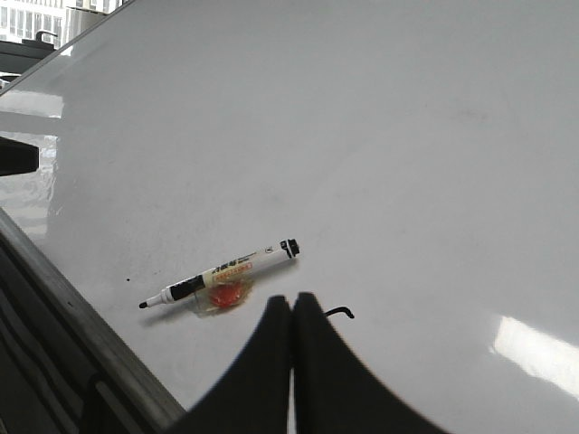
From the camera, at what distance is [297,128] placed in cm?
48.0

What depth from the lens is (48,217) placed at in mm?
520

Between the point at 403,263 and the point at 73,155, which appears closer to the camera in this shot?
the point at 403,263

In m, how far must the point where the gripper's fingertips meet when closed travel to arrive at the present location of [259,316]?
0.241

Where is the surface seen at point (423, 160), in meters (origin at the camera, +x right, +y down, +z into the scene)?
(0.116, -0.042, 0.395)

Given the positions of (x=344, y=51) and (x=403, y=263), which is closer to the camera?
(x=403, y=263)

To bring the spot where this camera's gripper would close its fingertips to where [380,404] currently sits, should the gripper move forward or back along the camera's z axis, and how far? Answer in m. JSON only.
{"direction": "back", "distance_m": 0.051}

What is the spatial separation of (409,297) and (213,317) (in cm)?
15.7

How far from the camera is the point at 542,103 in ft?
1.290

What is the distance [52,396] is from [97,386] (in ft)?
0.731

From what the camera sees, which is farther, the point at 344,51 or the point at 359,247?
the point at 344,51

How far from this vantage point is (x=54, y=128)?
2.153 feet

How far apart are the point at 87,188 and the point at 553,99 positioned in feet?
1.641

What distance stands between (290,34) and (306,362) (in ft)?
1.938

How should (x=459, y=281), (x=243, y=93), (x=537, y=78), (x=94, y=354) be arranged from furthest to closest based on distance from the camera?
(x=243, y=93) → (x=537, y=78) → (x=94, y=354) → (x=459, y=281)

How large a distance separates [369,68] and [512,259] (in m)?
0.282

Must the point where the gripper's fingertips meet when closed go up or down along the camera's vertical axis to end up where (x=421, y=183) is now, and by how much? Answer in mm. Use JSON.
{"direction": "up", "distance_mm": 53}

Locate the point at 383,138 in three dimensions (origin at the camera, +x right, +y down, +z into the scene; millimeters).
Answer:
(87, -67, 428)

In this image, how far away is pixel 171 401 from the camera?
32.4 cm

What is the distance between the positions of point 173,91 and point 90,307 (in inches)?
12.86

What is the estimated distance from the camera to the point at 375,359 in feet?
0.983

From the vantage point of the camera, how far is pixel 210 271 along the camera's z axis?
363mm

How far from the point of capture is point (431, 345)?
293 millimetres

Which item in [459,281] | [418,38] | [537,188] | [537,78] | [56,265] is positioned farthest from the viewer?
[418,38]

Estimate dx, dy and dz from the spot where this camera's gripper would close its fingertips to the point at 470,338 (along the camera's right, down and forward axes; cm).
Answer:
(11.4, 5.3, 17.1)

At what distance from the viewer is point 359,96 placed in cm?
48.0

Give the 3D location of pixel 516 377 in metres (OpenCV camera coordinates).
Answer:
(0.133, 0.101, 0.267)
